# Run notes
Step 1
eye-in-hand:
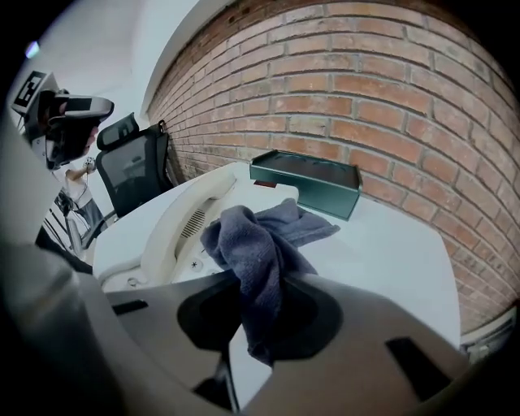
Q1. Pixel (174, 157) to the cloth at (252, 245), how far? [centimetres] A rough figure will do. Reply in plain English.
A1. Roughly 157 cm in a straight line.

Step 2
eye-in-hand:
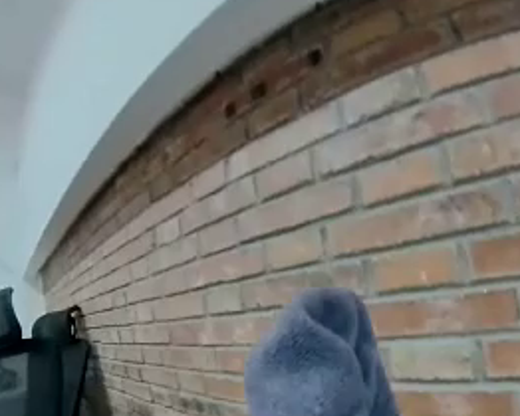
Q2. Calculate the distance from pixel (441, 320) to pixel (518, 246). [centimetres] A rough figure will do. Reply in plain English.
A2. About 12 cm.

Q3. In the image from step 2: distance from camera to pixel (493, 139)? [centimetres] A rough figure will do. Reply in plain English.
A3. About 28 cm.

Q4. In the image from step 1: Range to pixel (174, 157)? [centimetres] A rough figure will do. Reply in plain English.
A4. Close to 114 cm.

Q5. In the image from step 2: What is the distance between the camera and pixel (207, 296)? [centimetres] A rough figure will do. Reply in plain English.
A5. Its depth is about 60 cm.

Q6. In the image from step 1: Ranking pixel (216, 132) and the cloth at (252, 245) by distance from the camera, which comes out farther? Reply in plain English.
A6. The more distant is pixel (216, 132).

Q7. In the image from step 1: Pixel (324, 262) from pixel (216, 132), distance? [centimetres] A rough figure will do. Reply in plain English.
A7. I'd say 67 cm.

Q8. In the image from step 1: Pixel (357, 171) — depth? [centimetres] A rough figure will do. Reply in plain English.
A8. 23 cm.

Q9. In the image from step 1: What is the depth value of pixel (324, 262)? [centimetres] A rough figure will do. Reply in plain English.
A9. It's roughly 17 cm from the lens.

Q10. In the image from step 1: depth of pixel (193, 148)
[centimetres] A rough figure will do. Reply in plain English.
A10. Its depth is about 76 cm.

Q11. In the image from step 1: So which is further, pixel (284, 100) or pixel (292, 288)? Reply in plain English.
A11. I think pixel (284, 100).

